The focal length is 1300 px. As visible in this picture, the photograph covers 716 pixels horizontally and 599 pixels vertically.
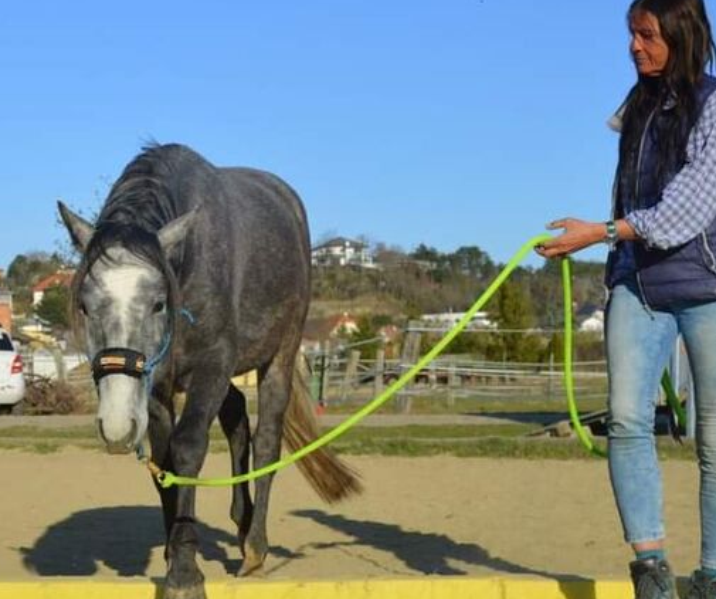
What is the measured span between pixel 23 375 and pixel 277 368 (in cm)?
1693

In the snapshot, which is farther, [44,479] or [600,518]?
[44,479]

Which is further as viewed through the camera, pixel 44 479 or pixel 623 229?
pixel 44 479

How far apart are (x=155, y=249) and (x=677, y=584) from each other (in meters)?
2.43

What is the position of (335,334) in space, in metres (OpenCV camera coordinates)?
(-1.01, 1.55, 57.99)

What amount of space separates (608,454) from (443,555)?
10.4 feet

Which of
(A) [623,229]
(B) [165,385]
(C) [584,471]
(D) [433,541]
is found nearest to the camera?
(A) [623,229]

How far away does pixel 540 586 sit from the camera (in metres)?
5.07

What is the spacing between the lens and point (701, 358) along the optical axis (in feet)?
14.9

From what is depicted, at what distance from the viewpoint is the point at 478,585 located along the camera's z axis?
5.14m

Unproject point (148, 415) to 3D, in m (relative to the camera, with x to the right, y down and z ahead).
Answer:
(-0.86, 0.47, 5.35)

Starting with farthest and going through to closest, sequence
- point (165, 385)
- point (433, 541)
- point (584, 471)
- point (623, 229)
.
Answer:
1. point (584, 471)
2. point (433, 541)
3. point (165, 385)
4. point (623, 229)

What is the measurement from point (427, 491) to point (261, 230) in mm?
4344

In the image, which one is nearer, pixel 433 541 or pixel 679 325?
pixel 679 325

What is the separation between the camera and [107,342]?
4.82 metres

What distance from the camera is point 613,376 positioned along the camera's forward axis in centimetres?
460

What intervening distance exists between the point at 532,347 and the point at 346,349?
283 inches

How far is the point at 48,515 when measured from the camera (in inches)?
387

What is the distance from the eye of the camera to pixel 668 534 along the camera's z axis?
8.35 m

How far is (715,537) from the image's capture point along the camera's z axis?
4.54 m

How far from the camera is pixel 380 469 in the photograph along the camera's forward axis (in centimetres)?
1253

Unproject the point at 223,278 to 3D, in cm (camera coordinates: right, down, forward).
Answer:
(-63, -10, 612)

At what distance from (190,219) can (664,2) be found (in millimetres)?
2060
